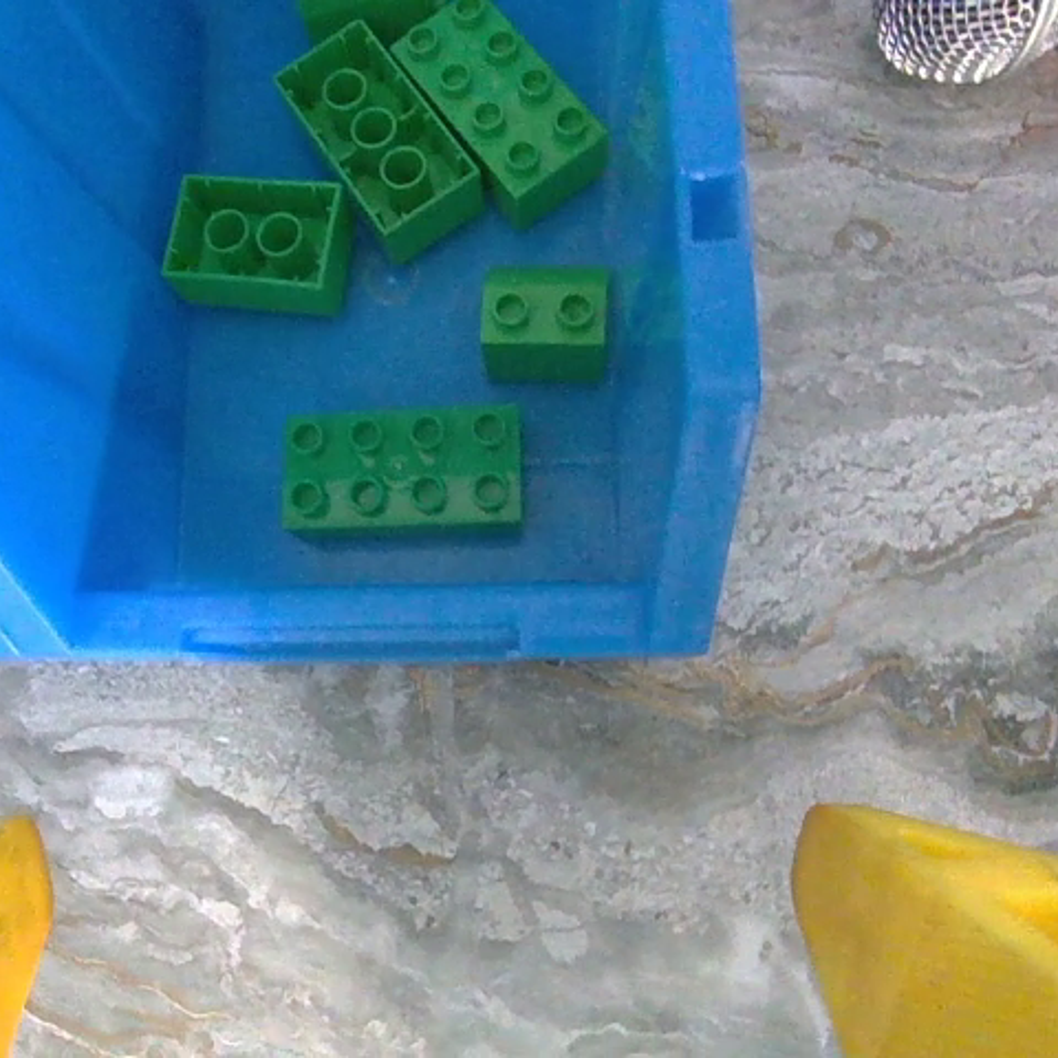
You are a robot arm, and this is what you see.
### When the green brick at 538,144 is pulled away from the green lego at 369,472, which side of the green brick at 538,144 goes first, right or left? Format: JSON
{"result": "right"}

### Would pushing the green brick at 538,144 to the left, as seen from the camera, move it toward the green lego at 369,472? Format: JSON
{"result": "yes"}

